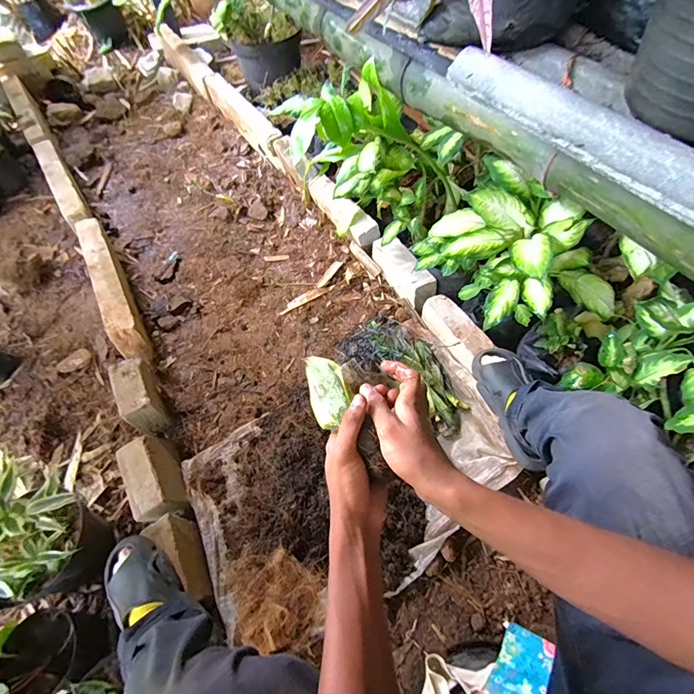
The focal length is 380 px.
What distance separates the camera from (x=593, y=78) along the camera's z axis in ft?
1.318

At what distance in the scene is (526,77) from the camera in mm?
398

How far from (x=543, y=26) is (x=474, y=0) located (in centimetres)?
16.2

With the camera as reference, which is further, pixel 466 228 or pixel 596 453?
pixel 466 228

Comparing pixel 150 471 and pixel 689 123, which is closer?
pixel 689 123

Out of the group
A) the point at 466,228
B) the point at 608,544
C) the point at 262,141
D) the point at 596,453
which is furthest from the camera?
the point at 262,141

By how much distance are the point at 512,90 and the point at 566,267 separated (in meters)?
0.580

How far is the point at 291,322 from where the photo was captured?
4.130ft

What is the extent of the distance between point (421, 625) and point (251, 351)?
84.7 cm

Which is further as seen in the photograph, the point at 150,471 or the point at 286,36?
the point at 286,36

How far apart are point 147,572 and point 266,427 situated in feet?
1.378

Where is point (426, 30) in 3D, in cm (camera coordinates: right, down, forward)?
(10.0, -40.0, 47.5)

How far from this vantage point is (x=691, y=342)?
0.729 metres

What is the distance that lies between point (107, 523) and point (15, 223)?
1.513 m

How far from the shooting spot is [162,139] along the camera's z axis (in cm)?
192.1

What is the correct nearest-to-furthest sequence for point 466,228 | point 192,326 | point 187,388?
1. point 466,228
2. point 187,388
3. point 192,326

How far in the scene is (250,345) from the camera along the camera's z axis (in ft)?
4.027

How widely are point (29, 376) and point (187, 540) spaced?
857mm

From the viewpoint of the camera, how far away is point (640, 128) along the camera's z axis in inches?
12.82

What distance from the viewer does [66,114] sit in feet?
6.548

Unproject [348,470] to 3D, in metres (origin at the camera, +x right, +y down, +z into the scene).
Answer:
(0.001, 0.118, 0.357)

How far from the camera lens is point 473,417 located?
98.2cm

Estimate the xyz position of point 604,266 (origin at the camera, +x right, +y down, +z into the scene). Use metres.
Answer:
(0.692, -0.215, 1.008)
